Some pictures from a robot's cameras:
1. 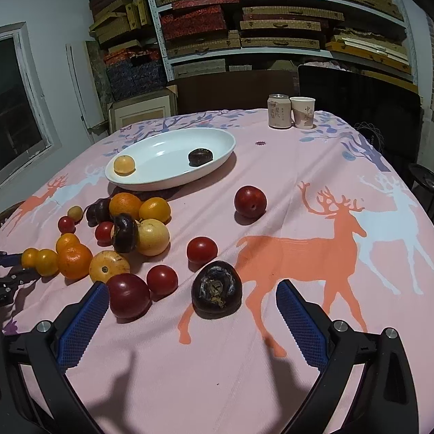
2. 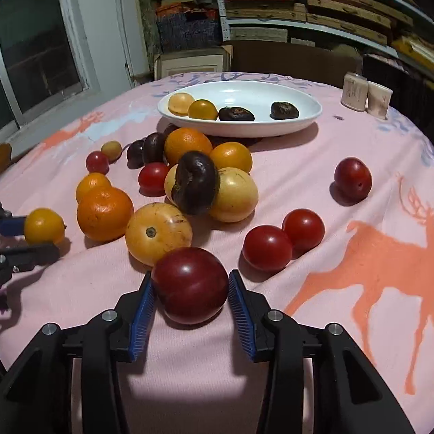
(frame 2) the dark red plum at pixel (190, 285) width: 3.6 centimetres
